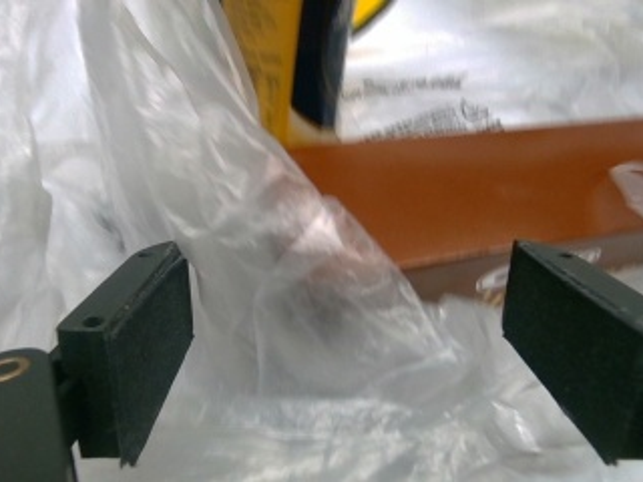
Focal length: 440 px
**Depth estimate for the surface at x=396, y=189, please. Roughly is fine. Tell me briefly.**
Its depth is about 6 inches.

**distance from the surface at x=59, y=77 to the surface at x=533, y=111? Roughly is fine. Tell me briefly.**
roughly 10 inches

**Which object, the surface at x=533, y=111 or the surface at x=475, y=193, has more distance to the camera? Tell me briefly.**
That's the surface at x=533, y=111.

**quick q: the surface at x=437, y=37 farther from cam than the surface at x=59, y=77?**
yes

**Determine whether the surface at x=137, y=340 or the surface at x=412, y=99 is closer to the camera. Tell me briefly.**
Should be the surface at x=137, y=340.

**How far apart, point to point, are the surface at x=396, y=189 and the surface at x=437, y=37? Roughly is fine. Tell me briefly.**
It comes to 7 inches.

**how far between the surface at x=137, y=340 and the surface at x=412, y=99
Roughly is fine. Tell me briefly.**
I get 8 inches.

